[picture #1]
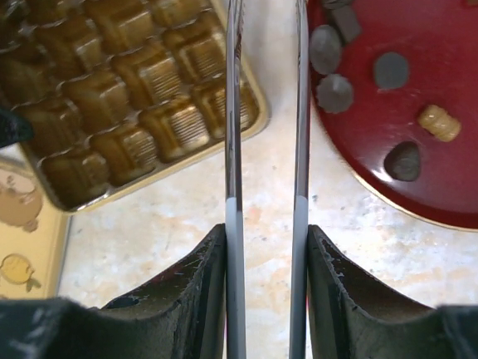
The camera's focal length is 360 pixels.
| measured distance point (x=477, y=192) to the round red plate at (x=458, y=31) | 5.3in. |
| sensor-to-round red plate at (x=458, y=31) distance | 10.6in. |
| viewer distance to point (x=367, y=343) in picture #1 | 2.1in. |
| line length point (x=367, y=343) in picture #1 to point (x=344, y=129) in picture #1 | 10.3in. |
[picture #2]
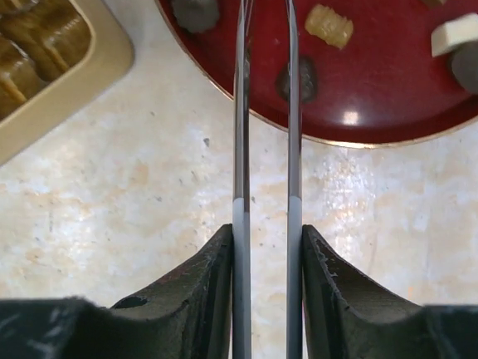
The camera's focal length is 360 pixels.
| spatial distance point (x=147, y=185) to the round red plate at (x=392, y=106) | 7.6in. |
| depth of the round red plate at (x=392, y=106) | 9.9in. |
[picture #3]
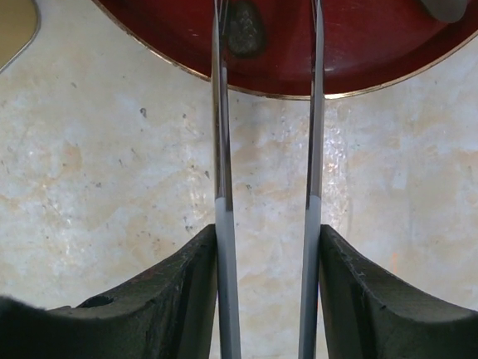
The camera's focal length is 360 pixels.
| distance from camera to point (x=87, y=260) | 10.5in. |
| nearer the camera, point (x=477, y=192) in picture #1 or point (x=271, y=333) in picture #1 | Point (x=477, y=192) in picture #1. |
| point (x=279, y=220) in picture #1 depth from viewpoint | 12.6in. |
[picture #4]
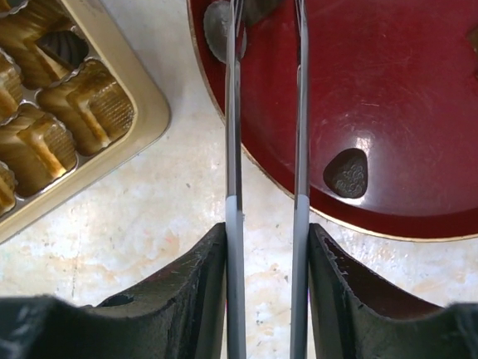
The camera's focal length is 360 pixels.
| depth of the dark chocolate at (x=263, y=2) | 8.7in. |
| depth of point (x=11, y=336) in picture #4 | 1.3in. |
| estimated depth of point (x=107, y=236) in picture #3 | 10.3in. |
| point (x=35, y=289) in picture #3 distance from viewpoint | 10.8in. |
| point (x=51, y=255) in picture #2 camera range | 12.0in. |
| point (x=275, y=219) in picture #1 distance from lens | 12.6in. |
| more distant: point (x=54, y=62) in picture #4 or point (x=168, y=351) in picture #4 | Point (x=54, y=62) in picture #4. |
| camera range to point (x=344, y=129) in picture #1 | 11.6in. |
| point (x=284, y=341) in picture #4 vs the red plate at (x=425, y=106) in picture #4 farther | Point (x=284, y=341) in picture #4. |
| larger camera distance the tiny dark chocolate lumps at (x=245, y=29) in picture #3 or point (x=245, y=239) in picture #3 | Point (x=245, y=239) in picture #3. |
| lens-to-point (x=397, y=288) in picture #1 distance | 12.2in. |
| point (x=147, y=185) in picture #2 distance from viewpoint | 11.2in. |
